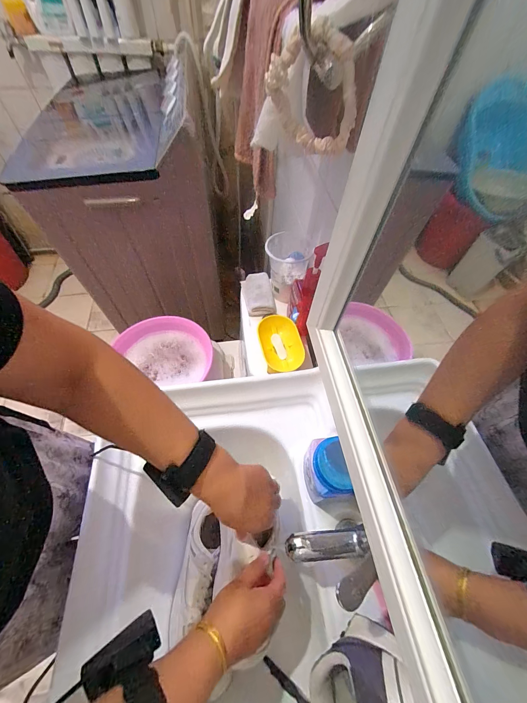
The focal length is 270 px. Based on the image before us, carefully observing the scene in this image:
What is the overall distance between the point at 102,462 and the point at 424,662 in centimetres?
48.8

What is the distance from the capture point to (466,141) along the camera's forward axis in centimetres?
150.4

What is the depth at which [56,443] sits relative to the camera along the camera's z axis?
47.6 centimetres

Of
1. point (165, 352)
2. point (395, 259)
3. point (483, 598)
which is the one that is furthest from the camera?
point (395, 259)

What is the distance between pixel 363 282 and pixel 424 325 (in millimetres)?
1040

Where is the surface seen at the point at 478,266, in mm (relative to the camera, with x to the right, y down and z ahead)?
(1421, -563, 1811)

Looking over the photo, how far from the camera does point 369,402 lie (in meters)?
0.611

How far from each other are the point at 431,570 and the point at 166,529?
1.461ft

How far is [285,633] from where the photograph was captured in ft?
1.552

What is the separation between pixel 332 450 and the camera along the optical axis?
0.405 meters

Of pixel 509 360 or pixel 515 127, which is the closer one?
pixel 509 360

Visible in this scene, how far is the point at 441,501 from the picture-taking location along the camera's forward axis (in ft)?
1.811

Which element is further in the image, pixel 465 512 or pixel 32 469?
pixel 465 512

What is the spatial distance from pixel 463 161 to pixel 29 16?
2.382 meters

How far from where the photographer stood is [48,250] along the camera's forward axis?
103.3 cm

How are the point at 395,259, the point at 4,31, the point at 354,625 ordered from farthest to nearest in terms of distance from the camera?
the point at 4,31 > the point at 395,259 > the point at 354,625

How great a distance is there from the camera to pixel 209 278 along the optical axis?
4.589ft

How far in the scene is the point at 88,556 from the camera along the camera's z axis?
1.366ft

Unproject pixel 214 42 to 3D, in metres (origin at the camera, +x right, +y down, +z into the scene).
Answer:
(-0.069, -0.437, 0.388)

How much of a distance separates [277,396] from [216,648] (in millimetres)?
373

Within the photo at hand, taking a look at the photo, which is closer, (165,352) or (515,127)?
(165,352)

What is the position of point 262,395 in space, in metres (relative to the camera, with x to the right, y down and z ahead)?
(-0.002, 0.093, 0.577)

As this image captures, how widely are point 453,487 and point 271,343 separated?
0.477 metres
